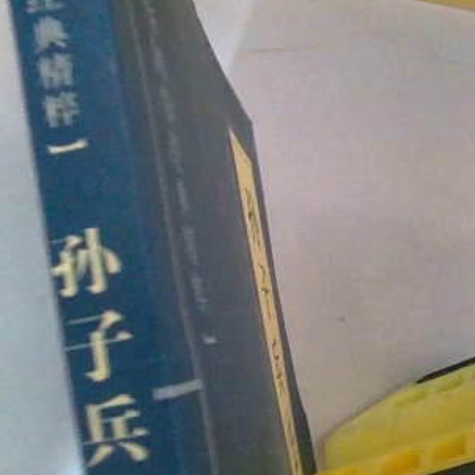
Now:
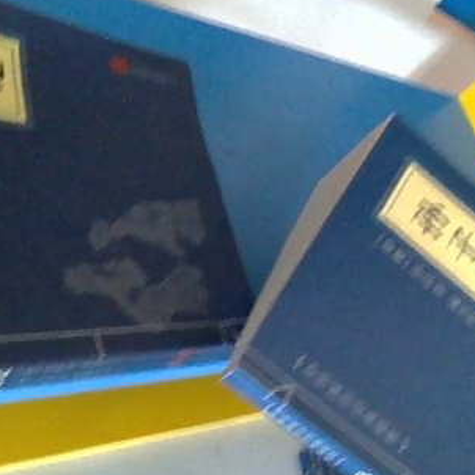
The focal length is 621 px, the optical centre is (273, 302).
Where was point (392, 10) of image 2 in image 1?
out of view
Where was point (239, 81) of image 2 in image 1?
out of view
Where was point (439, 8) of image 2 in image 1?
out of view
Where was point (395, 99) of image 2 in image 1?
out of view
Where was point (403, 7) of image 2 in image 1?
out of view
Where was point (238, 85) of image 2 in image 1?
out of view
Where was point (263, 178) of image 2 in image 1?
out of view
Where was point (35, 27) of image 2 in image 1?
out of view
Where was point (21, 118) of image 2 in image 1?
out of view
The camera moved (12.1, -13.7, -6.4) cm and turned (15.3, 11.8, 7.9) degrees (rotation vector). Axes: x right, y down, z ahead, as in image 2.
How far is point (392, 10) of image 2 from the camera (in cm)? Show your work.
Same point in image 1: out of view, so can't triangulate
Estimated depth ≈ 62.0 cm
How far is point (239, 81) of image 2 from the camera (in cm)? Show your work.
Same point in image 1: out of view, so can't triangulate
Estimated depth ≈ 31.2 cm
